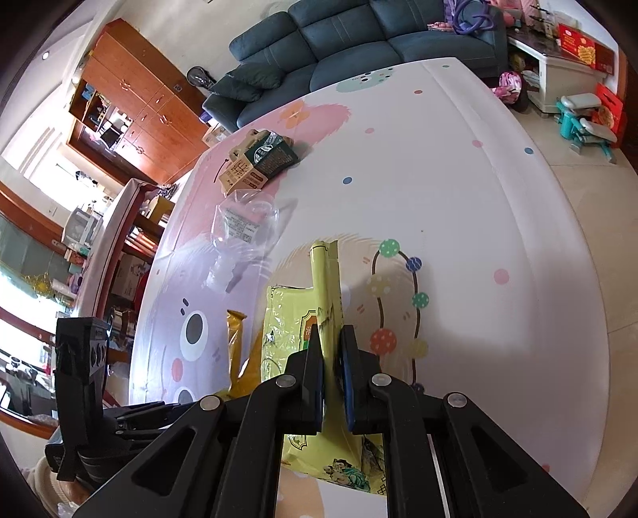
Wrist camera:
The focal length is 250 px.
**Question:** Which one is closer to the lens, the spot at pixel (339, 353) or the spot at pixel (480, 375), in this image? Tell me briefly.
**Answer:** That would be the spot at pixel (339, 353).

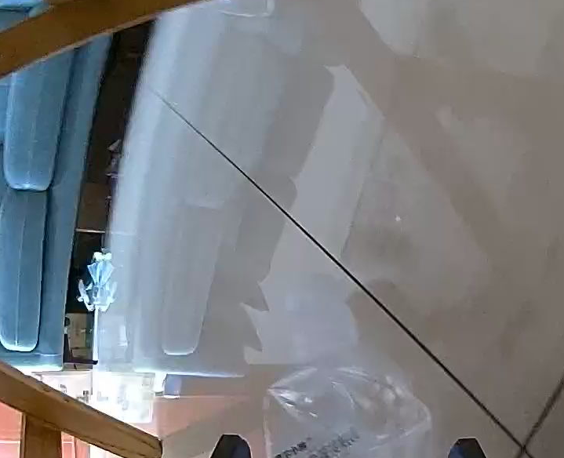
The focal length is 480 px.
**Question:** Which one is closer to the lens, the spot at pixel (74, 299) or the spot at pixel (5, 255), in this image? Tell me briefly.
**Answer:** That would be the spot at pixel (5, 255).

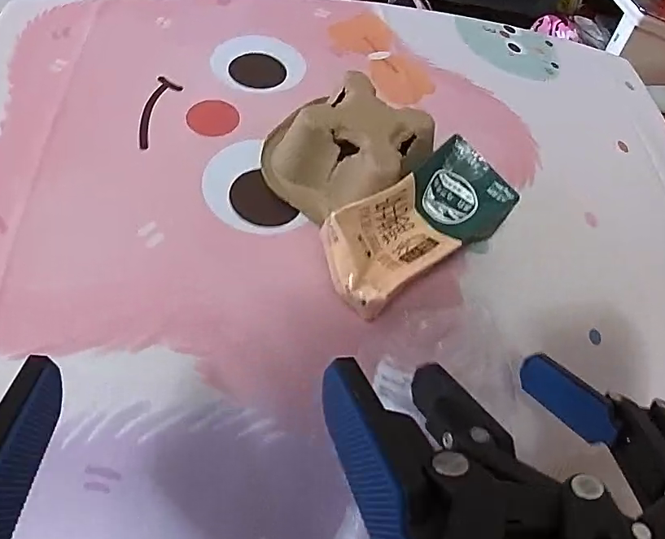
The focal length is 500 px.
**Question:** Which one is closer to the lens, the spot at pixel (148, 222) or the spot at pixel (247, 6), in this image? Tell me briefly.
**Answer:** That would be the spot at pixel (148, 222).

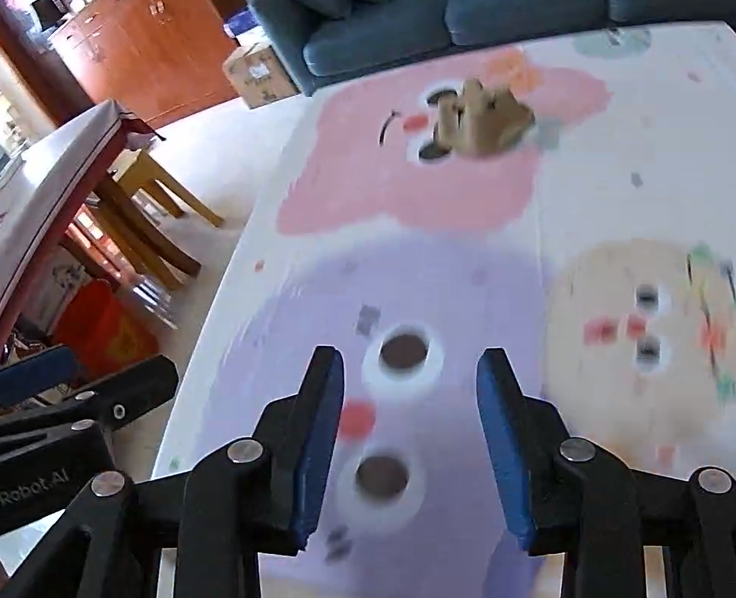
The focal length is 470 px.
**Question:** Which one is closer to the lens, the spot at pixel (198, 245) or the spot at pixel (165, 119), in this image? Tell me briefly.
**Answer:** That would be the spot at pixel (198, 245).

